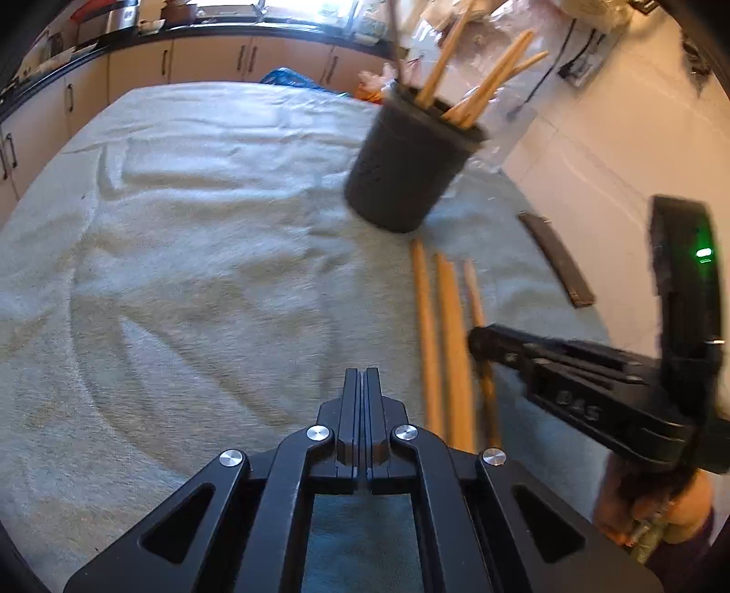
What's the extra depth of pixel (450,206) beyond pixel (235,306)? Roughly is fine. 14 cm
What's the range from the camera to pixel (496,102)? Roughly is fine. 33 cm
Is the gap between the camera and pixel (396,137) smaller than 6 cm? Write 1 for yes and 0 for no. 0
Please give distance of pixel (506,495) from pixel (450,206). Roughly is fine. 28 cm
